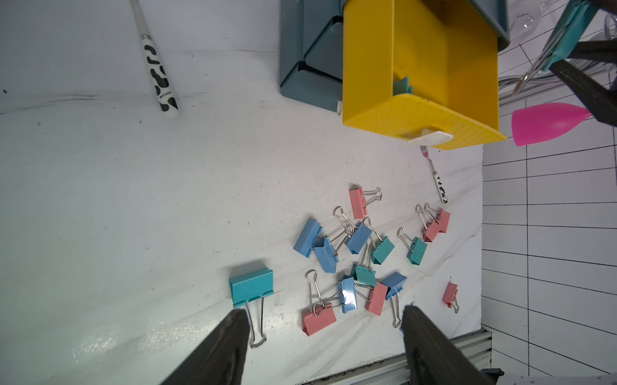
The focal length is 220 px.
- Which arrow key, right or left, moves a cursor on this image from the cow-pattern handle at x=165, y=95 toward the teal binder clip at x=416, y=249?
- right
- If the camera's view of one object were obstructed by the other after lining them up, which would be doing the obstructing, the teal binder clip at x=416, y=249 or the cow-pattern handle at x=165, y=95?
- the cow-pattern handle
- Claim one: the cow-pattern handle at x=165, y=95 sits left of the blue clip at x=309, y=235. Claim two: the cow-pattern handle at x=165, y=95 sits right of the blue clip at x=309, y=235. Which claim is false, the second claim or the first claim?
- the second claim
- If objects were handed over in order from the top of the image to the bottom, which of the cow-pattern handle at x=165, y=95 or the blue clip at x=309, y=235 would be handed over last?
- the blue clip
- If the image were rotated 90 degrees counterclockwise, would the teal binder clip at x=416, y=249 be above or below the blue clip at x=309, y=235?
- above
